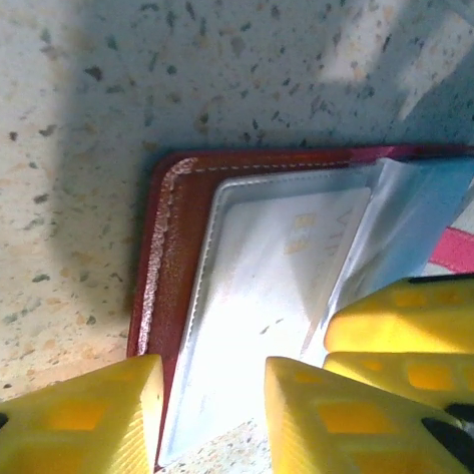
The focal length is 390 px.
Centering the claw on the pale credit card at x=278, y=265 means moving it seventeen millimetres to the right and eighteen millimetres up.
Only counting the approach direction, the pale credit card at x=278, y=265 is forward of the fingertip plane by twenty-two millimetres.
